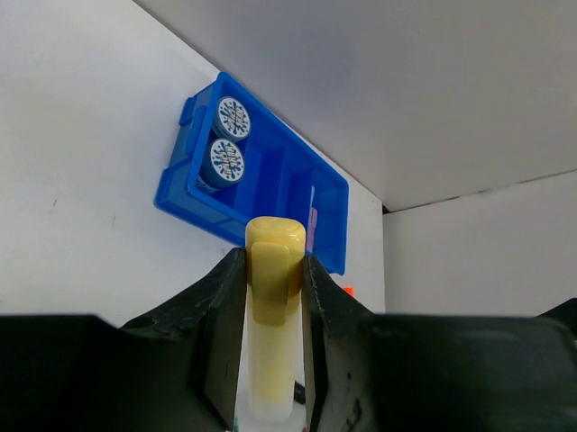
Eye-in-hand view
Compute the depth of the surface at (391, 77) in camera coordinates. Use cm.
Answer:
roughly 59.7 cm
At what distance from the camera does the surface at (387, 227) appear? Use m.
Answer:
roughly 1.071 m
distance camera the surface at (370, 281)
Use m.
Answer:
roughly 0.891 m
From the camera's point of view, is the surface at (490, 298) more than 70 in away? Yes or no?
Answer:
no
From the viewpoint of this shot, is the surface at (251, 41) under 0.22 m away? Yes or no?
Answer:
no
